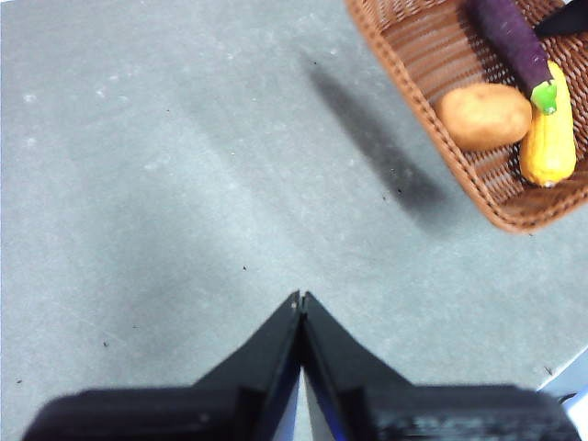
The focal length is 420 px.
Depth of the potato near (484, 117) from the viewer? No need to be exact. 0.37 m
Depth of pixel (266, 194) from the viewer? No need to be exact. 0.49 m
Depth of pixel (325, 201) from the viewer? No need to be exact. 0.50 m
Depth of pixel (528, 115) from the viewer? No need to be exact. 0.38 m
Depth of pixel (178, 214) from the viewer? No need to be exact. 0.46 m
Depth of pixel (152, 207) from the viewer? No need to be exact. 0.46 m
